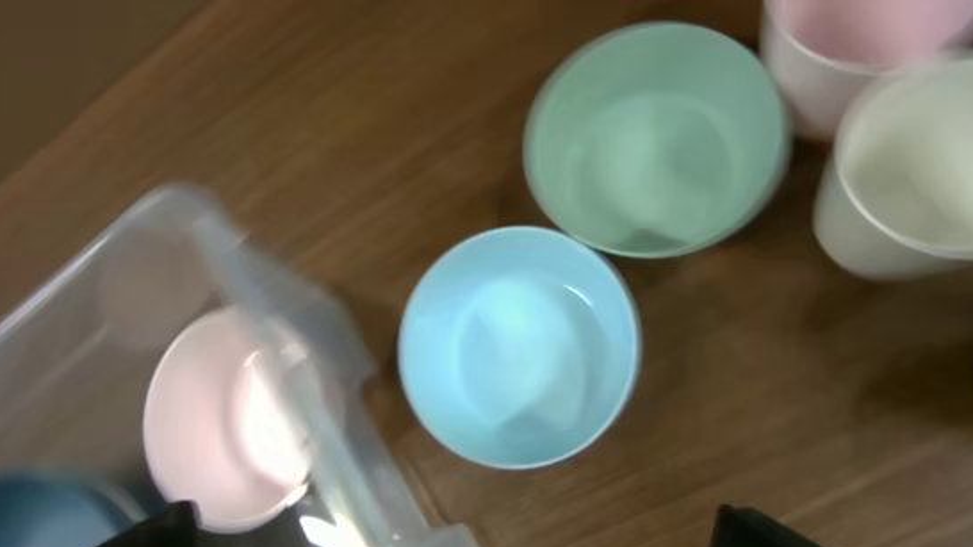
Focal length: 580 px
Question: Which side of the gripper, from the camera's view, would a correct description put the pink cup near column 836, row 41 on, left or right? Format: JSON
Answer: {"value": "right"}

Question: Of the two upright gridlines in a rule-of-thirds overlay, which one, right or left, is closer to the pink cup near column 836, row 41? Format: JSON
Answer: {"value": "right"}

